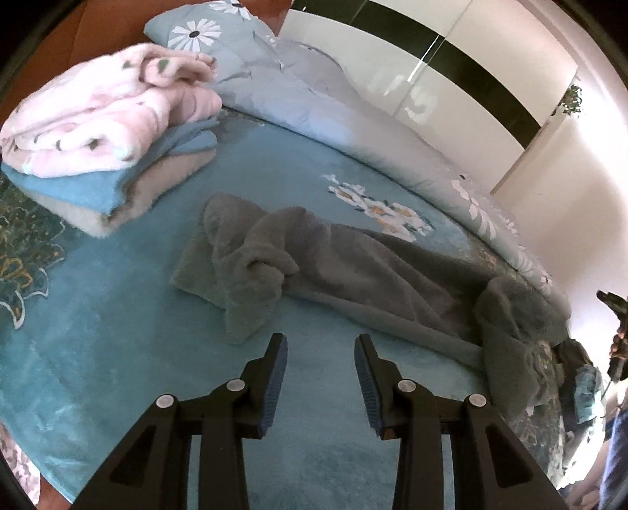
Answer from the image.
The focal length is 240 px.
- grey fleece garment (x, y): column 314, row 267
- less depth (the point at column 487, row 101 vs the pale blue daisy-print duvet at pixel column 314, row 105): The pale blue daisy-print duvet at pixel column 314, row 105
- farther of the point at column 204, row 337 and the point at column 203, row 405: The point at column 204, row 337
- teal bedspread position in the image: column 117, row 334
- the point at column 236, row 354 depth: 16.3 cm
